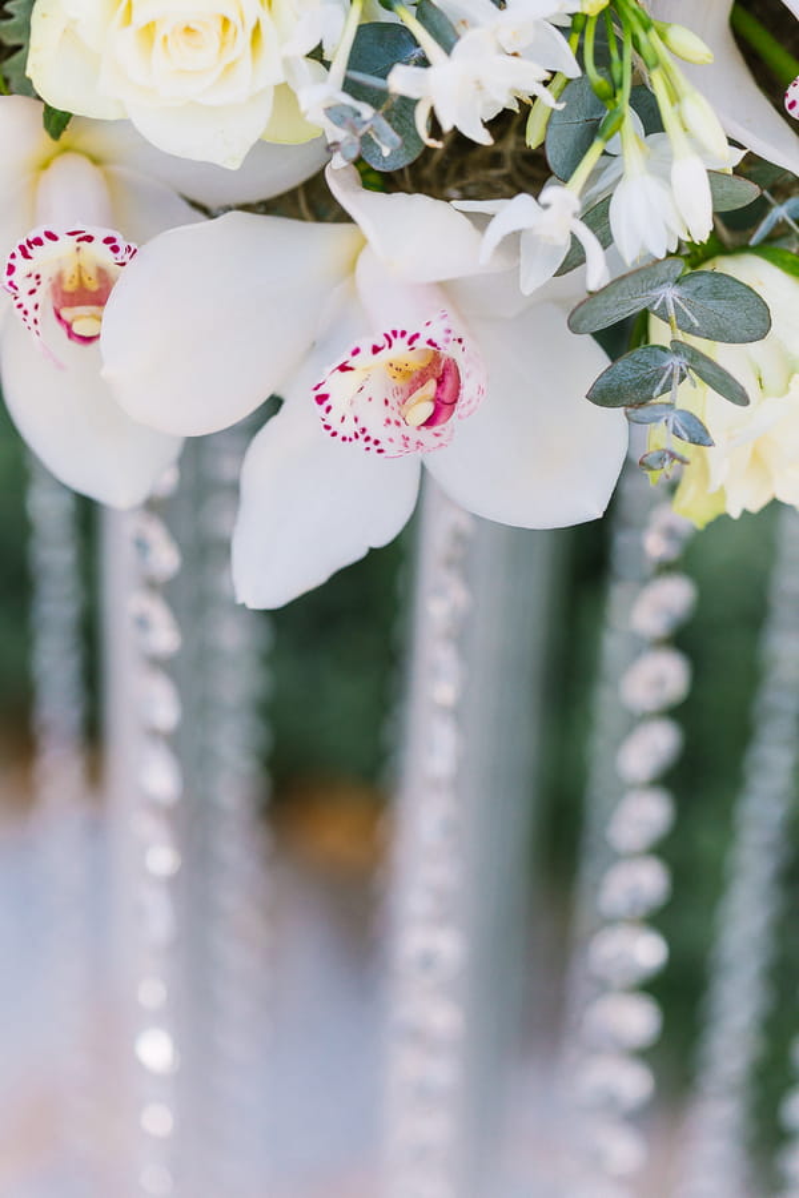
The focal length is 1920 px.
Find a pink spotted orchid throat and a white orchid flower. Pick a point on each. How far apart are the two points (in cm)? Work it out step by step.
Pink spotted orchid throat: at (402, 389), depth ≈ 33.5 cm
White orchid flower: at (358, 380), depth ≈ 33.1 cm
Difference in the image plane ≈ 0.8 cm
Depth difference = 33.5 - 33.1 = 0.4 cm
Distance = √(difference in the image plane² + depth difference²) = √(0.8² + 0.4²) = 0.9 cm
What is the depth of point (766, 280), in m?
0.334
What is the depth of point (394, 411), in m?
0.335
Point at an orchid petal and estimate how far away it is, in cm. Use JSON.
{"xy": [313, 497], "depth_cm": 35.2}
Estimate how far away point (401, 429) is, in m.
0.336
